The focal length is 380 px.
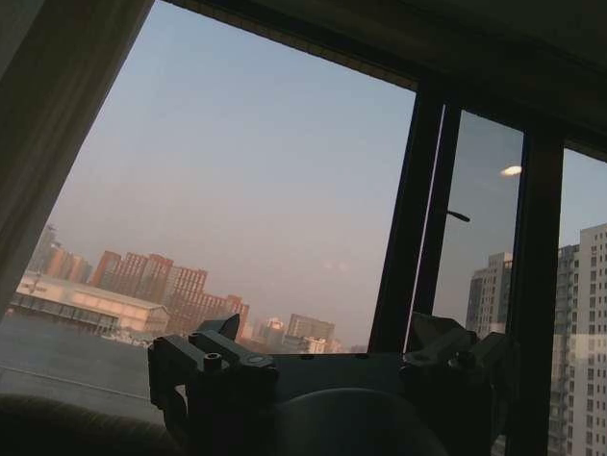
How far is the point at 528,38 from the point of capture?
1350 mm

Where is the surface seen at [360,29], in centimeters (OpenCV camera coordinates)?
(21.3, -74.7, 143.3)

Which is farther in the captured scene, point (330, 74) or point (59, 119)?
point (330, 74)

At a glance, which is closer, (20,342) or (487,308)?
(20,342)

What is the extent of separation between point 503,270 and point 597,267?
0.42 m

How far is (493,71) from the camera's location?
144.8 cm

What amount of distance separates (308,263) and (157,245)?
1.577 feet

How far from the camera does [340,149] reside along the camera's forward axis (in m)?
1.39

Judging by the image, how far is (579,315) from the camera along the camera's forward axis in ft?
4.62

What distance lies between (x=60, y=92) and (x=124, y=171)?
270 millimetres

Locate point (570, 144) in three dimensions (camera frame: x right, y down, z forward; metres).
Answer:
(1.124, -0.350, 1.583)

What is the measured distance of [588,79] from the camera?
4.673ft

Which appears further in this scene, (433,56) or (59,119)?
(433,56)

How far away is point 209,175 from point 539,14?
119.8cm

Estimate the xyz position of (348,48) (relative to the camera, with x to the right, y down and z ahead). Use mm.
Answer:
(174, -695, 1477)

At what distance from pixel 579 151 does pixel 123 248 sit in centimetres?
181.1

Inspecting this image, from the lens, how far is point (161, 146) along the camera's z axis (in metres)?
1.25

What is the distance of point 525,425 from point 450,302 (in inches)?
18.67

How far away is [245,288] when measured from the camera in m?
1.20

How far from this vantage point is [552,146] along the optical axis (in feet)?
5.08

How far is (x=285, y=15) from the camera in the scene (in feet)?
4.79
